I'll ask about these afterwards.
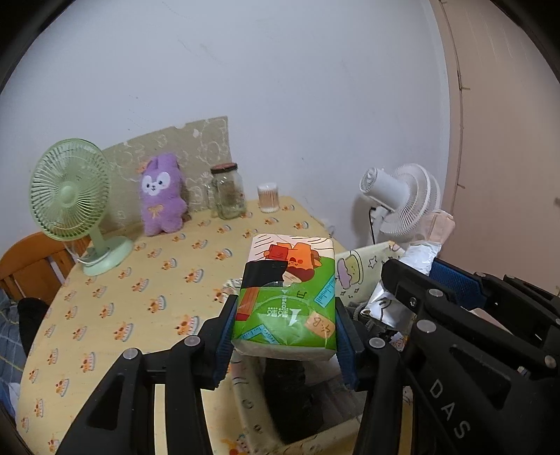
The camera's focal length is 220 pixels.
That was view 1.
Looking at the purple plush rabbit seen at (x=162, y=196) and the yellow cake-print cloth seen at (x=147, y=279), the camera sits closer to the yellow cake-print cloth.
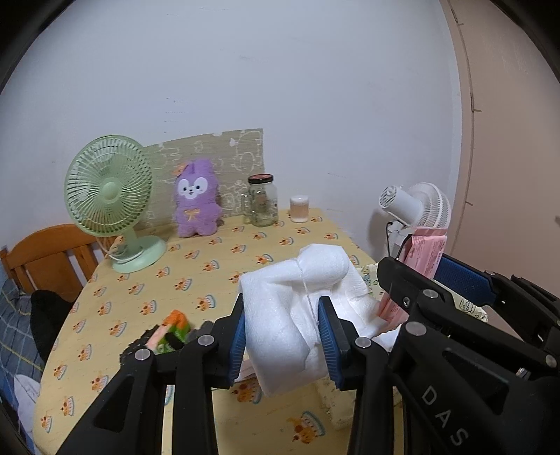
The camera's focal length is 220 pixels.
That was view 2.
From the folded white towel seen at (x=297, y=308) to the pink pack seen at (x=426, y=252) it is 8 centimetres.
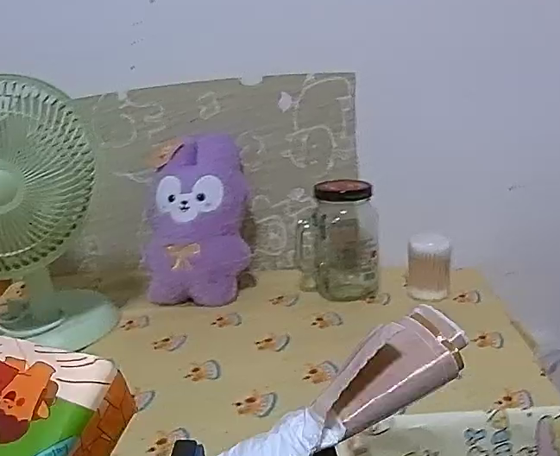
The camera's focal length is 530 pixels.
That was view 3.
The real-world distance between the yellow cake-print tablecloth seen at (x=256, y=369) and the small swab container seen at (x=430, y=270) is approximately 26 centimetres.
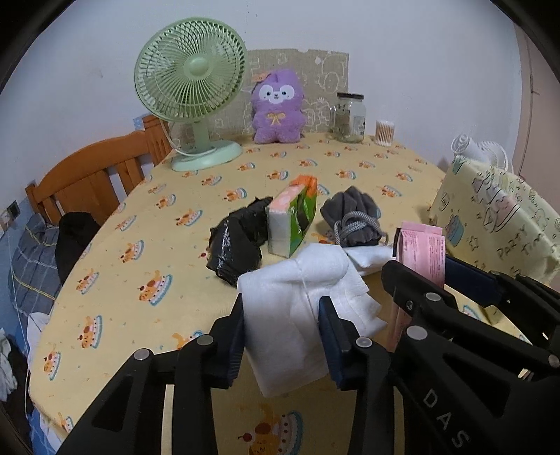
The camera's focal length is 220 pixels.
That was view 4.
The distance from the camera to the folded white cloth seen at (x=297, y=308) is 10 centimetres.
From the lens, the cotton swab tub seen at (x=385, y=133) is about 49 centimetres away.
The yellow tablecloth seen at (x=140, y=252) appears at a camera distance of 22 centimetres.
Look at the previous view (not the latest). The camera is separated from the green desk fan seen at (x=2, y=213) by 47 centimetres.
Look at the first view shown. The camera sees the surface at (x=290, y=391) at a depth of 13 centimetres.
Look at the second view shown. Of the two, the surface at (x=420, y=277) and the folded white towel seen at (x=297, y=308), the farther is the folded white towel seen at (x=297, y=308).
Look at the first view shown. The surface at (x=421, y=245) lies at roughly 12 centimetres from the camera.
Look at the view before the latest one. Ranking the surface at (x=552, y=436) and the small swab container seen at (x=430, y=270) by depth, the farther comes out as the small swab container seen at (x=430, y=270).
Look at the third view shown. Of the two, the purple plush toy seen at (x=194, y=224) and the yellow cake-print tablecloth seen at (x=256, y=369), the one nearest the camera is the yellow cake-print tablecloth.
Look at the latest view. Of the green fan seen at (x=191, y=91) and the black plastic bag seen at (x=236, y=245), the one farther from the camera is the green fan.
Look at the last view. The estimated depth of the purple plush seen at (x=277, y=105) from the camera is 46 centimetres.
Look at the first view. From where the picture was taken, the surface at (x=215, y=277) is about 36 centimetres away.
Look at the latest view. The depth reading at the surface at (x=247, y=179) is 35 centimetres.
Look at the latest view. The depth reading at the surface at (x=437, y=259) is 11 centimetres.
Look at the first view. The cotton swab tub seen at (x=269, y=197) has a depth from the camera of 57 centimetres.
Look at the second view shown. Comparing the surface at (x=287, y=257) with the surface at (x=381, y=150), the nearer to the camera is the surface at (x=287, y=257).
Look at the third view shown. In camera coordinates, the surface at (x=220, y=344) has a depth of 56 centimetres.
